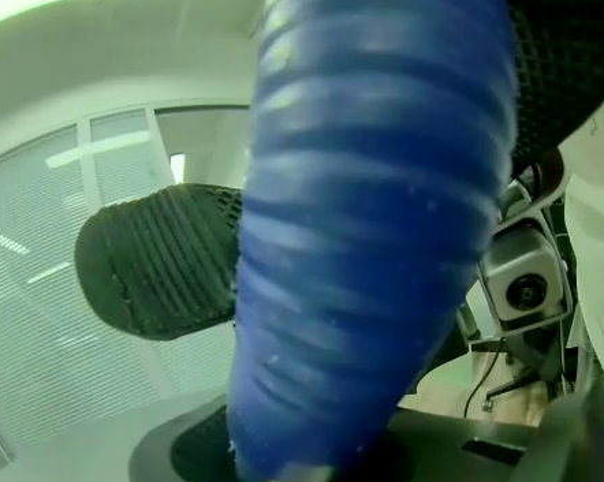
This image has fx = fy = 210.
> So how far away from us is the spot at (x=116, y=160) in this picture?
approximately 95.8 cm
> What's the range from the camera to the spot at (x=160, y=186)?
approximately 108.8 cm
> How far away from the viewer does the spot at (x=70, y=324) sit?
approximately 59.2 cm
